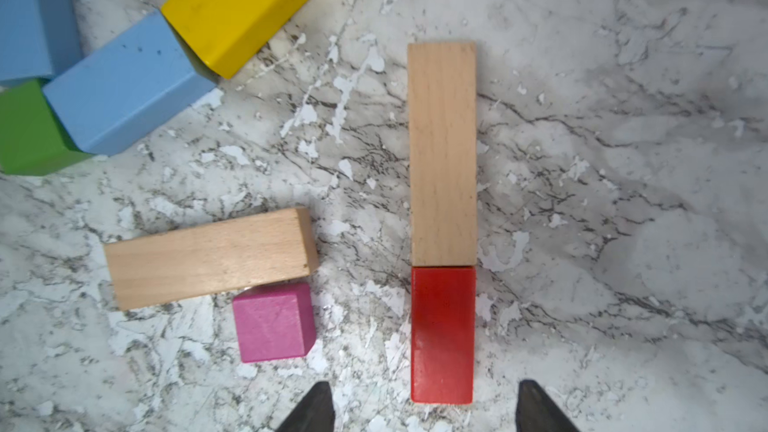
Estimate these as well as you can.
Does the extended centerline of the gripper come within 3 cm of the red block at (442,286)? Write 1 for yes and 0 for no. 1
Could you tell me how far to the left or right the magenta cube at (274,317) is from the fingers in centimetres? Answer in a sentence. I need to move sideways to line up with the magenta cube at (274,317), and the move is 6.5 cm to the left.
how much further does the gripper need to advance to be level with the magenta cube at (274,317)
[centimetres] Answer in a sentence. Depth-wise, along the approach, the magenta cube at (274,317) lies in front of the fingers by 4.2 cm.
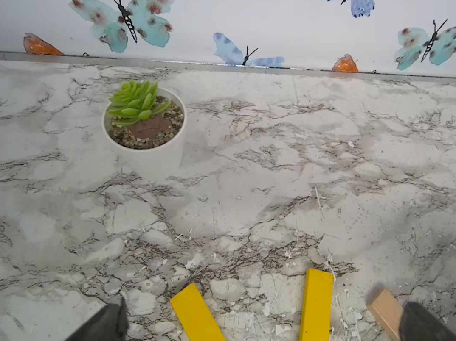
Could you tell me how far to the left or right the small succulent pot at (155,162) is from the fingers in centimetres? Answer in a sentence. I need to move sideways to line up with the small succulent pot at (155,162), and the move is 11.7 cm to the left.
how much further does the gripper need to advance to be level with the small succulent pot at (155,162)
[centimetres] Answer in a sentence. Depth-wise, along the approach, the small succulent pot at (155,162) lies in front of the fingers by 22.8 cm.
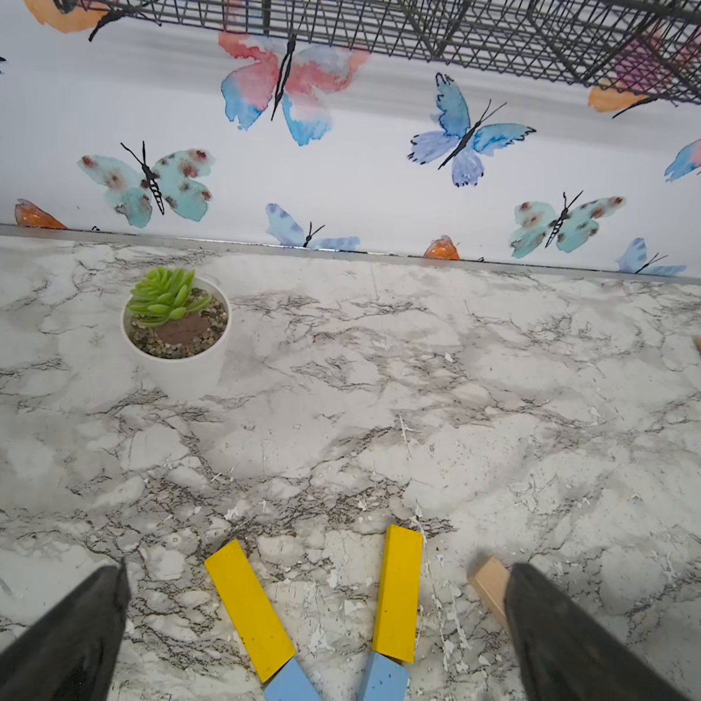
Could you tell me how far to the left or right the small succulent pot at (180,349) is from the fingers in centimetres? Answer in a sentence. I need to move sideways to line up with the small succulent pot at (180,349), and the move is 10.7 cm to the left.
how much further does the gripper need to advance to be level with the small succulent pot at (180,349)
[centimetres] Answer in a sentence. Depth-wise, along the approach, the small succulent pot at (180,349) lies in front of the fingers by 23.3 cm.
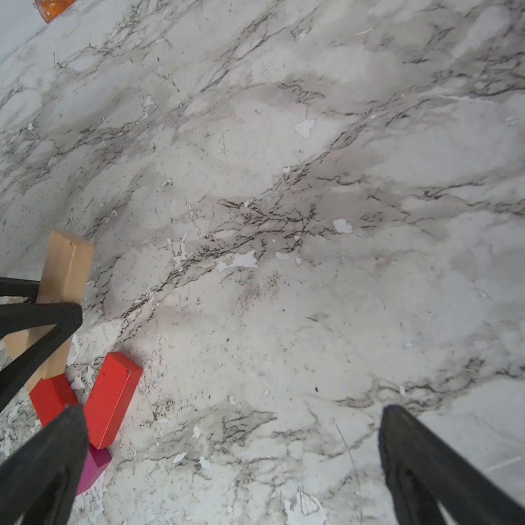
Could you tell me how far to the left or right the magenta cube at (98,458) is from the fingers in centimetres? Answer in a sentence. I need to move sideways to line up with the magenta cube at (98,458), and the move is 9.8 cm to the left.
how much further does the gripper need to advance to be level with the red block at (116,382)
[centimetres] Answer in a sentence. Depth-wise, along the approach, the red block at (116,382) lies in front of the fingers by 10.5 cm.
